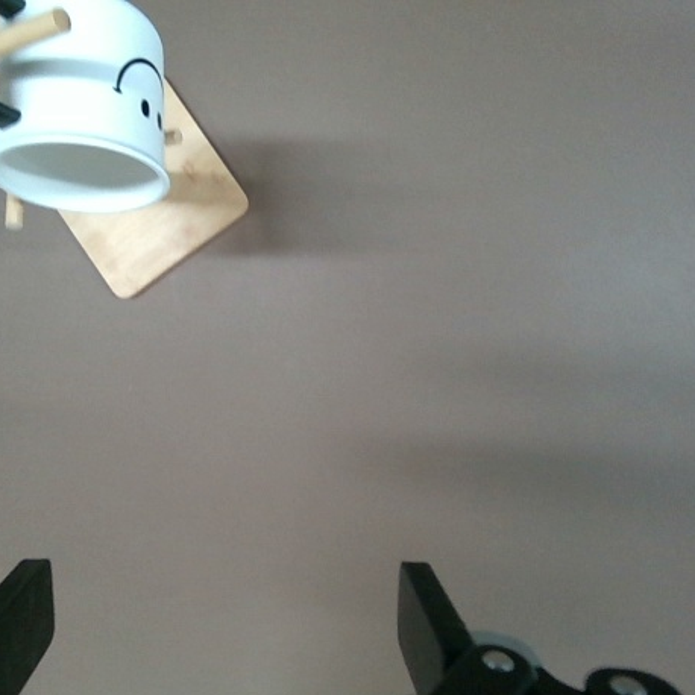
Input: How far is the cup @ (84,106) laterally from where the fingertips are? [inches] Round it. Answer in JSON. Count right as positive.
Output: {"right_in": -3}
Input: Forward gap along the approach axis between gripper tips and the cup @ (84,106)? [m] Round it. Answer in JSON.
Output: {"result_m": 0.13}
